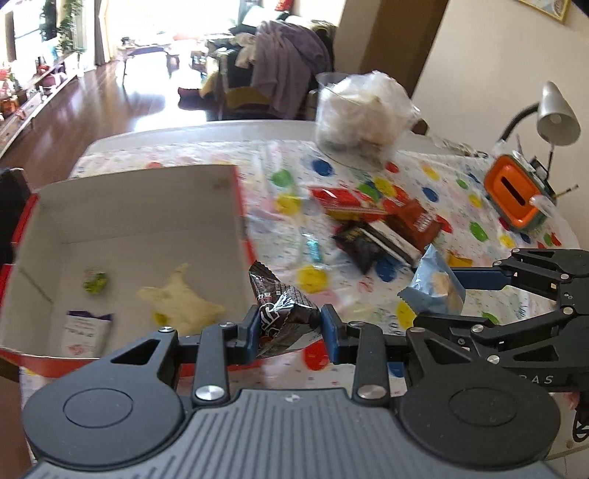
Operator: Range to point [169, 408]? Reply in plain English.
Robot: The depth is 5.1cm.
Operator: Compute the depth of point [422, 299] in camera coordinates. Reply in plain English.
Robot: Approximately 17.0cm.
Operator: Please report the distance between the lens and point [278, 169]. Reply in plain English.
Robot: 49.3cm from the camera.
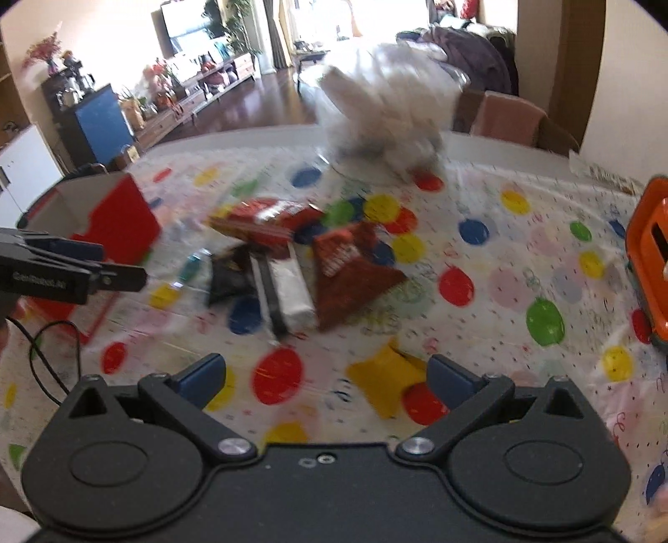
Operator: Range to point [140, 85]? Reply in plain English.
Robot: The depth is 216.3cm.
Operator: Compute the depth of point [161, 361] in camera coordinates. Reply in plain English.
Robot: Approximately 27.5cm.
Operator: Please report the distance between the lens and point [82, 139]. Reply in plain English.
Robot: 154.5cm from the camera.
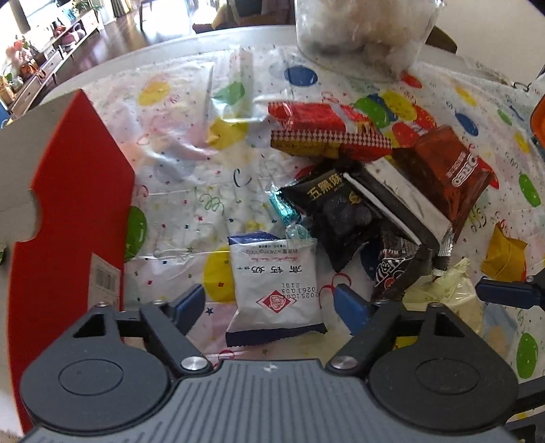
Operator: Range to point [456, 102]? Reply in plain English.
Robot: The depth is 28.3cm.
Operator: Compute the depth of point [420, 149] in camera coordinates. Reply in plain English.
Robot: Approximately 18.8cm.
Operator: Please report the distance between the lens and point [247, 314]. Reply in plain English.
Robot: 15.0cm from the camera.
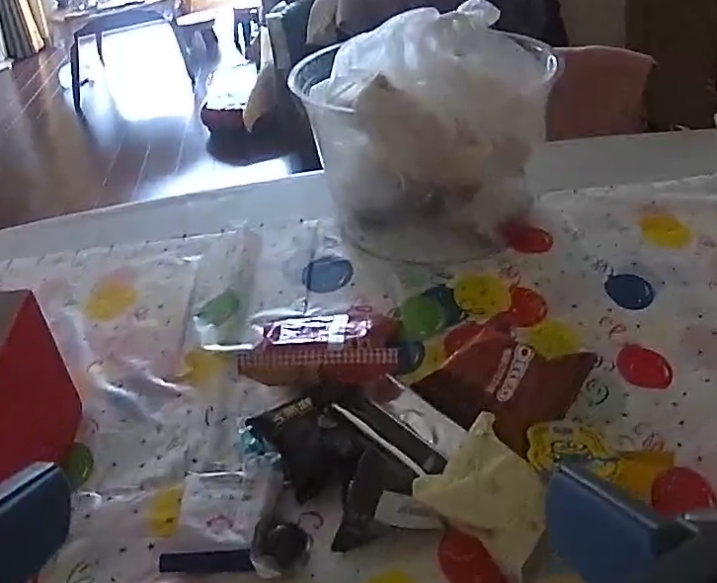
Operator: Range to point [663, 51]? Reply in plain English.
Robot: The depth is 224.5cm.
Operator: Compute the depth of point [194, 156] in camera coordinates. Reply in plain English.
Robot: Approximately 279.3cm.
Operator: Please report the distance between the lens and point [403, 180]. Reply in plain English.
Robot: 59.9cm from the camera.
